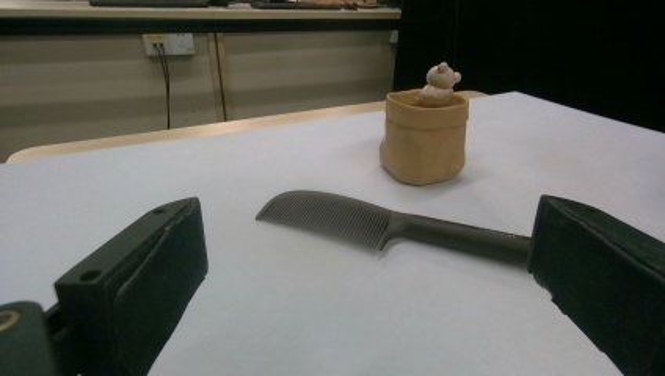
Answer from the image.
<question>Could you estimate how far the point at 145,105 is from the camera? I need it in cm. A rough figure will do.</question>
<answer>132 centimetres</answer>
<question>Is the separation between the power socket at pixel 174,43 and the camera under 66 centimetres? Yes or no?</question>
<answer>no</answer>
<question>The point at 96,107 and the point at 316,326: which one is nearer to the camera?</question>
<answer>the point at 316,326</answer>
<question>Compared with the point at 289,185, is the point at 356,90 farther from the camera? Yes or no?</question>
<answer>yes</answer>
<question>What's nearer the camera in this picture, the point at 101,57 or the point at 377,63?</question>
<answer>the point at 101,57</answer>
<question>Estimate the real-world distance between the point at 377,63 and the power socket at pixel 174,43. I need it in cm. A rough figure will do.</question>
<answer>98 centimetres</answer>
